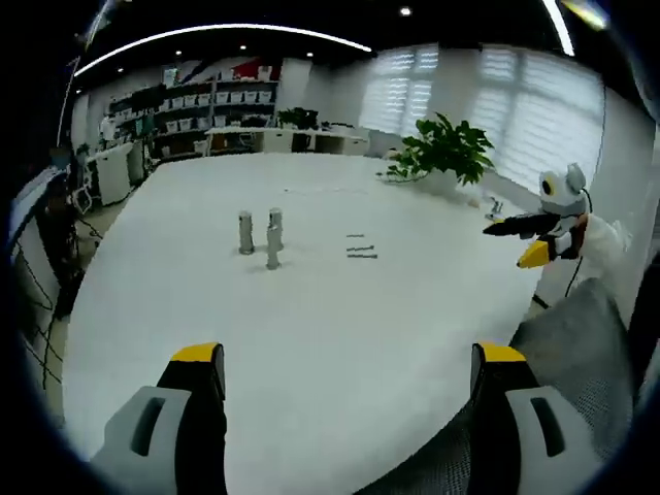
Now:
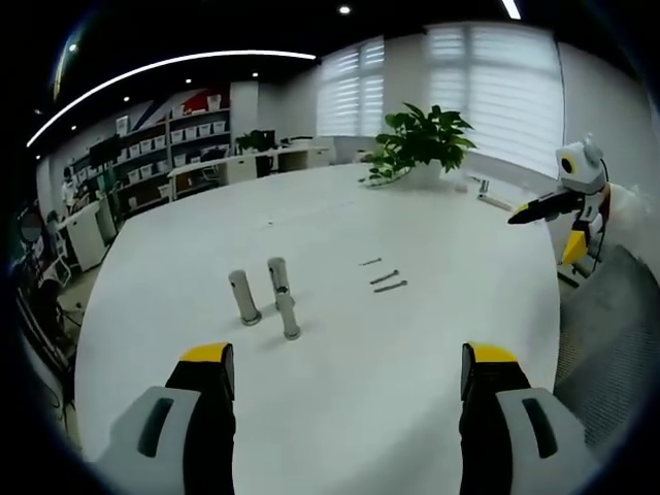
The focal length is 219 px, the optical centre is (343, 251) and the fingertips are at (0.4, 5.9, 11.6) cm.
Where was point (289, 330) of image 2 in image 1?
[271, 263]
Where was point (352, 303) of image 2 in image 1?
[327, 259]
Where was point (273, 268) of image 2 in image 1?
[272, 214]
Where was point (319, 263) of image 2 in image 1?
[314, 228]
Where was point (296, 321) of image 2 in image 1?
[278, 258]
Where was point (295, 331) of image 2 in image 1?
[275, 265]
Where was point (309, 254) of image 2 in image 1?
[310, 220]
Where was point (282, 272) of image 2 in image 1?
[277, 219]
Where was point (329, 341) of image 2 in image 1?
[298, 278]
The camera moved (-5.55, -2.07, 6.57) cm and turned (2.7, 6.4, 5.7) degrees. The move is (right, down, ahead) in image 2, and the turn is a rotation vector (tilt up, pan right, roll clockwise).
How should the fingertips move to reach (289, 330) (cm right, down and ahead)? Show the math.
In image 1: (271, 263)
Lens distortion: too large to triangulate
Estimated depth ≈ 21.5 cm
Right of the camera ≈ -5.7 cm
Down from the camera ≈ 8.3 cm
Offset = (right, down, depth) − fingertips = (-5.7, 8.3, 21.5) − (0.4, 5.9, 11.6) = (-6.1, 2.4, 9.9) cm
If I closed now, would that point be between the fingertips? no
